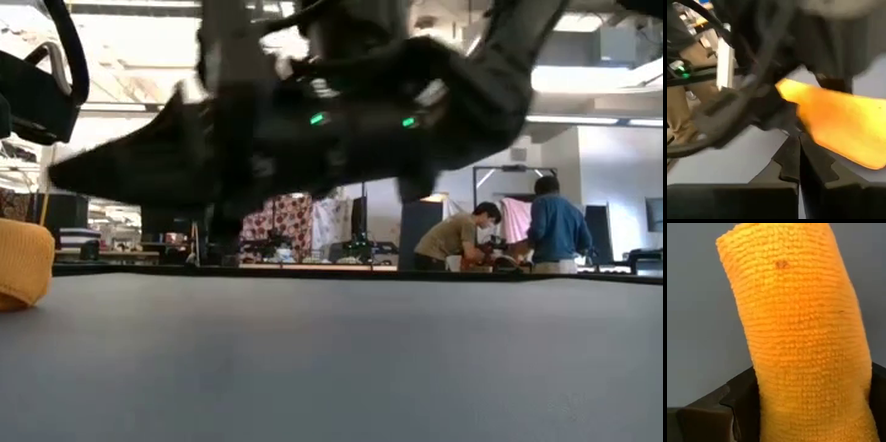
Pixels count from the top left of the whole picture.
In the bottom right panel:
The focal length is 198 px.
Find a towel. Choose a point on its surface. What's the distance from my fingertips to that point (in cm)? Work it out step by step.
Where the fingertips would meet: pixel (814, 369), depth ≈ 11.0 cm
Towel: pixel (801, 314), depth ≈ 6.9 cm
Forward = object depth - fingertip depth = 6.9 - 11.0 = -4.1 cm
Right of the fingertips ≈ -0.8 cm
Down from the fingertips ≈ -2.6 cm
Total distance = √(forward² + right² + down²) = √((-4.1)² + (-0.8)² + (-2.6)²) = 4.9 cm
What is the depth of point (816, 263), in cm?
7.0
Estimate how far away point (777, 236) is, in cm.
6.7
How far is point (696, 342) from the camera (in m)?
0.111
